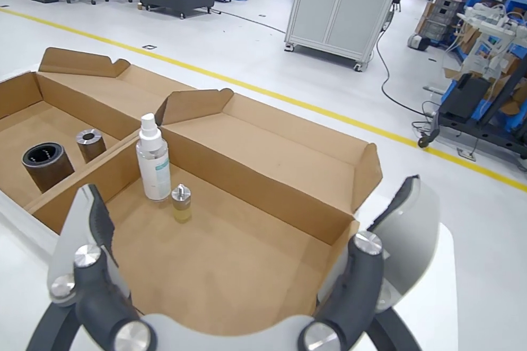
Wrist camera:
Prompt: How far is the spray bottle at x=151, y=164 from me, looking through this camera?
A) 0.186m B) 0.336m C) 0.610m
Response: B)

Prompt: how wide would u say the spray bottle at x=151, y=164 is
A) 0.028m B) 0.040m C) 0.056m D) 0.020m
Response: B)

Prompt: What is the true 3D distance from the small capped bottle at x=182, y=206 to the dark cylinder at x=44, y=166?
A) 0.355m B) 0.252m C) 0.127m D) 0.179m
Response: D)

